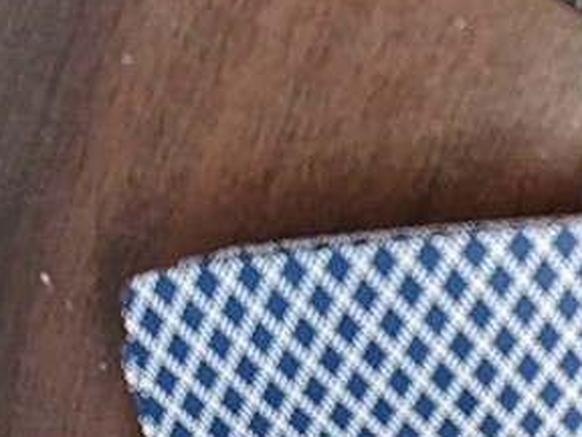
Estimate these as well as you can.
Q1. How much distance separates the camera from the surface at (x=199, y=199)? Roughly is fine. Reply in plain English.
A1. Somewhere near 3 inches.

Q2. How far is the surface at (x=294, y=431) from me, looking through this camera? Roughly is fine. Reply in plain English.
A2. Looks like 3 inches.

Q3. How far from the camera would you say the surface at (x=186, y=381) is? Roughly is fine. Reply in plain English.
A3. Estimated at 3 inches.

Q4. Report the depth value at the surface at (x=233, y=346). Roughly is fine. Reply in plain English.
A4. The depth is 3 inches.

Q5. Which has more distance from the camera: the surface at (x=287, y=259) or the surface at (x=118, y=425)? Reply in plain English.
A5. The surface at (x=118, y=425) is further away.

